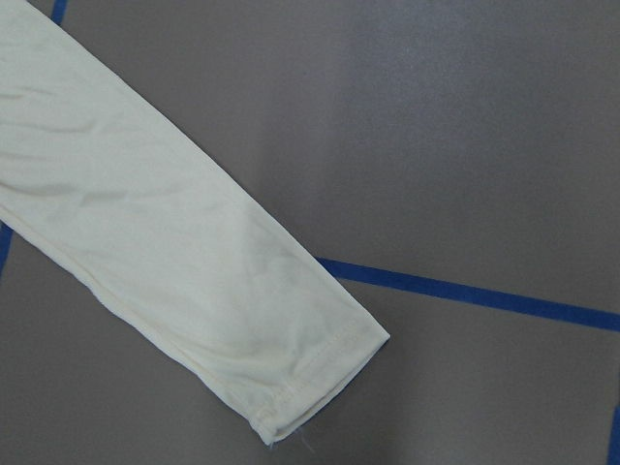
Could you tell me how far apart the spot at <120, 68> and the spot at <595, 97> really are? 30.8 cm
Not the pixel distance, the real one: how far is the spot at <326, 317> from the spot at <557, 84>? 19.8 cm
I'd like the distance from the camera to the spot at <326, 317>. 27.3 cm
